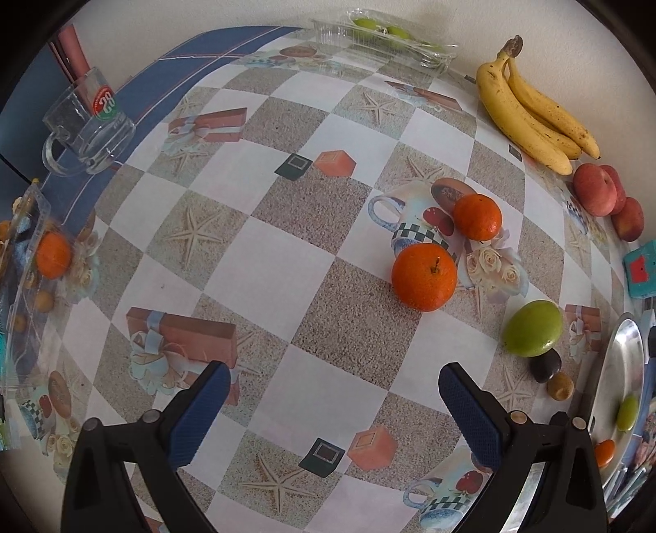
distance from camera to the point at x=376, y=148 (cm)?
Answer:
18.3 centimeters
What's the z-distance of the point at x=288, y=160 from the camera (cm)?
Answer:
17.6 centimeters
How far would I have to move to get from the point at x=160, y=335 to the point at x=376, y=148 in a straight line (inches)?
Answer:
8.6 inches
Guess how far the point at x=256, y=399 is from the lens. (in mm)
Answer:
137 millimeters
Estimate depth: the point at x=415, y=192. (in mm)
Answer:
177 millimeters
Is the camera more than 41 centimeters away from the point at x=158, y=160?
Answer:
no
